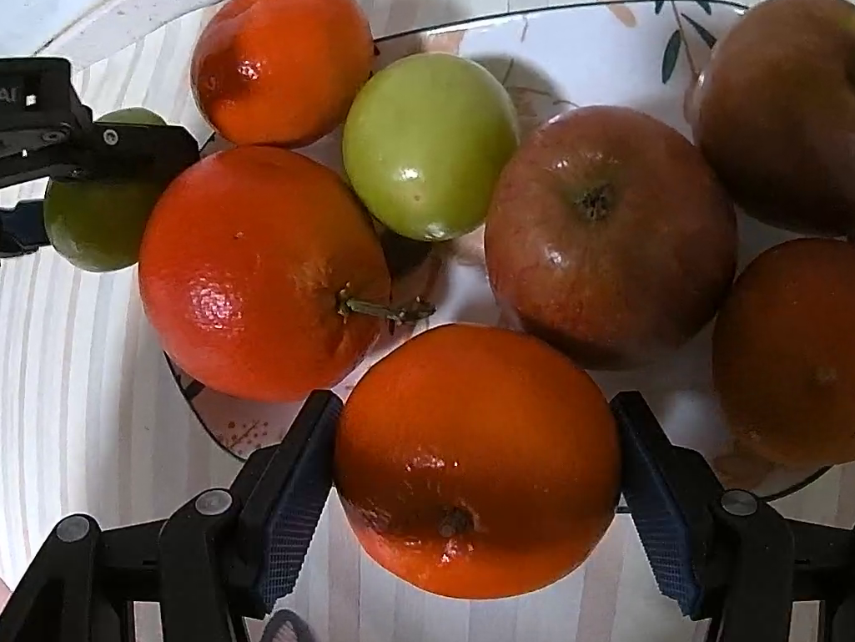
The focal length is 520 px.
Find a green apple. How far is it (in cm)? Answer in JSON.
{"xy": [433, 128], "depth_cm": 12.6}
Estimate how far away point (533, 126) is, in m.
0.175
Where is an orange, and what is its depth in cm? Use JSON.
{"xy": [475, 456], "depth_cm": 8.7}
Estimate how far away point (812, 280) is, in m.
0.087
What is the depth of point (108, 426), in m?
0.225
